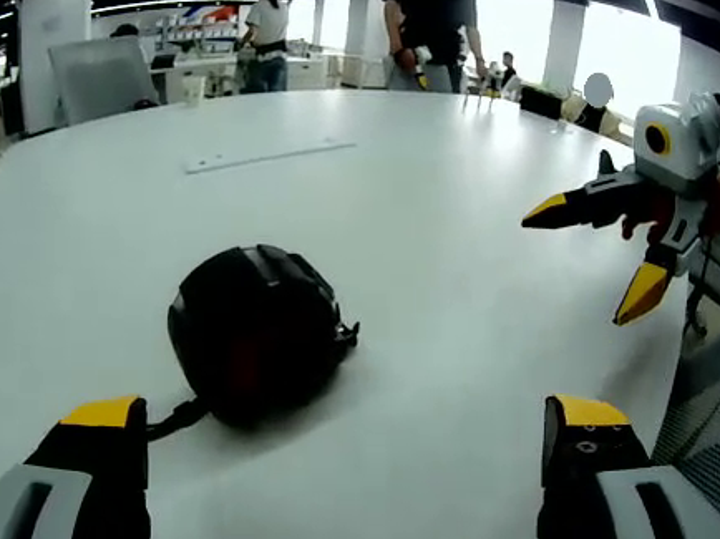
whats closer to the camera the spot at pixel <180, 73> or the spot at pixel <549, 62>
the spot at pixel <180, 73>
Of the spot at pixel <211, 468> and the spot at pixel <156, 0>, which sits deeper in the scene?
the spot at pixel <156, 0>
Need the farther of the spot at pixel <219, 228> and the spot at pixel <279, 115> from the camera.
the spot at pixel <279, 115>
Estimate, in the real 3D scene, the distance from the spot at pixel <549, 62> to the spot at pixel <380, 241>. [cm]
551.0 cm
Taking depth into account, what's the distance between the spot at pixel <211, 468> and the spot at pixel <156, 0> (cm)?
706.0 cm
